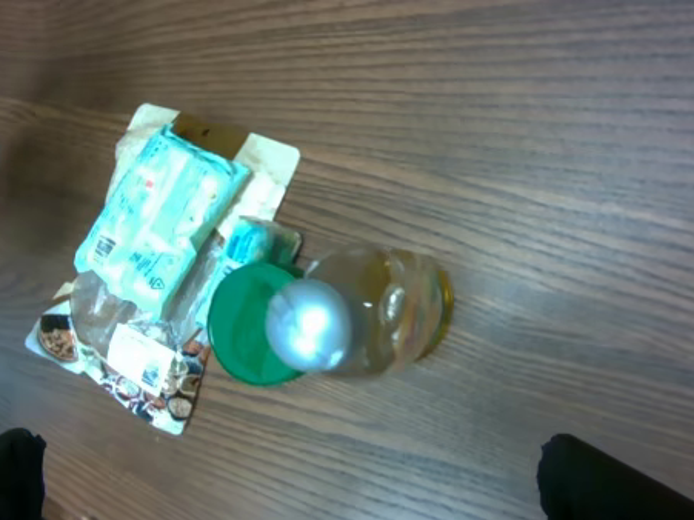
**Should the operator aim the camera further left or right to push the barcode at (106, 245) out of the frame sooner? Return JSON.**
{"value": "right"}

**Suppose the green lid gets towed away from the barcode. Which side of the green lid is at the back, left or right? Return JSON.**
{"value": "left"}

